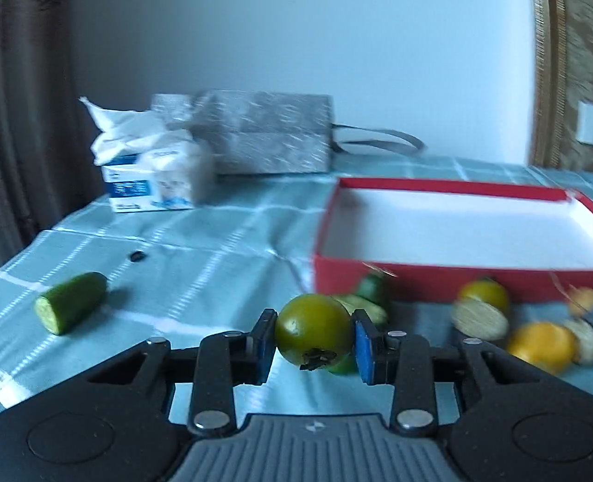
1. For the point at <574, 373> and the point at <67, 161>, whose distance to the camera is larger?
The point at <67, 161> is further away.
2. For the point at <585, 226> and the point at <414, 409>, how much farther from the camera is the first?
Close to 24.8 cm.
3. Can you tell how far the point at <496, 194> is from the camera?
37.2 cm.
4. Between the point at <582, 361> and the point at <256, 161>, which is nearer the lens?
It looks like the point at <582, 361> is nearer.
